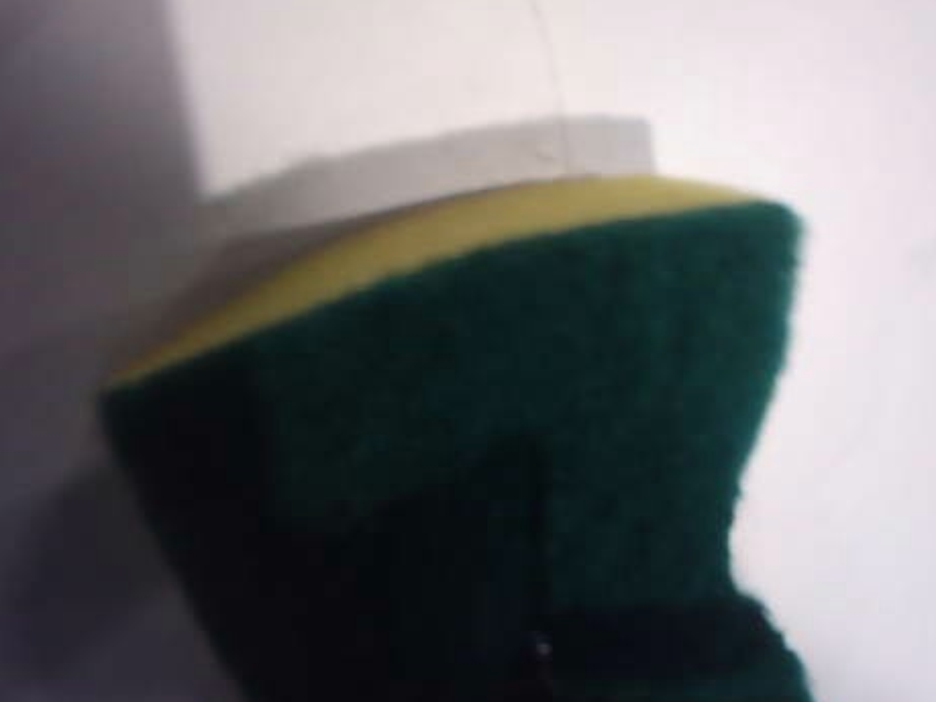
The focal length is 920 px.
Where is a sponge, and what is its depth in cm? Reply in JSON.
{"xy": [437, 468], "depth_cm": 8.9}
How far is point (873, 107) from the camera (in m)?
0.139
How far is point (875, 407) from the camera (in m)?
0.141
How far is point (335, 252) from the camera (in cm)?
9.5
